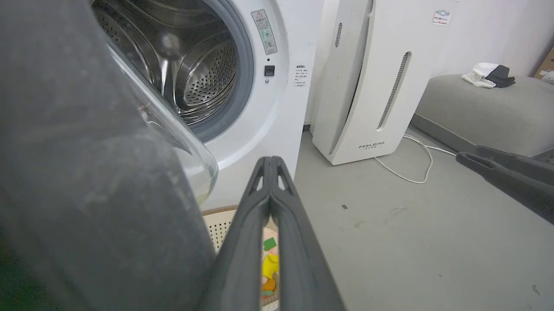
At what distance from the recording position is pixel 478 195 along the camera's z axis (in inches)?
33.76

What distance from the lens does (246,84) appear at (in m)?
0.449

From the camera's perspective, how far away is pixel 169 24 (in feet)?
2.094

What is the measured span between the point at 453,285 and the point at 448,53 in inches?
46.95

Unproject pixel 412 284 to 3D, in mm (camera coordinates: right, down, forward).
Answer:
(381, 370, 557)

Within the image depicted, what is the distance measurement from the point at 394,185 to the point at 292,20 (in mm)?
798

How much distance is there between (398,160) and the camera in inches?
40.81

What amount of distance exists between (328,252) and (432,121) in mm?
1053

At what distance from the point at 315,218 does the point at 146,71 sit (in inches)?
29.54

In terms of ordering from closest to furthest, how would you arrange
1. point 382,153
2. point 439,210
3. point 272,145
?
point 272,145 < point 439,210 < point 382,153

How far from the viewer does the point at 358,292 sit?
1.759ft

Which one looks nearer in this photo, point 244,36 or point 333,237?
point 244,36

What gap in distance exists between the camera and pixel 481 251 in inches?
25.45

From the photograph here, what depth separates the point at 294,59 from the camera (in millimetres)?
436

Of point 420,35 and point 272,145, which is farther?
point 420,35

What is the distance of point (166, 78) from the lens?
0.725m

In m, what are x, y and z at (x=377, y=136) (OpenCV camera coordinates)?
(0.462, -0.062, 0.932)

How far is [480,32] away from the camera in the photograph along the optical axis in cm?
111.5

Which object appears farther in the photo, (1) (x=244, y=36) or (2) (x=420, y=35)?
(2) (x=420, y=35)

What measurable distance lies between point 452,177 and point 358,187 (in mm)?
492

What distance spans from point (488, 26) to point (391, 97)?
0.954 m

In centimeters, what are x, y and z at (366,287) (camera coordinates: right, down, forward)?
(24.9, 36.7, 55.0)

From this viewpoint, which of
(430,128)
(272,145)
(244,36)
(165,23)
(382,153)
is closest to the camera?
(244,36)
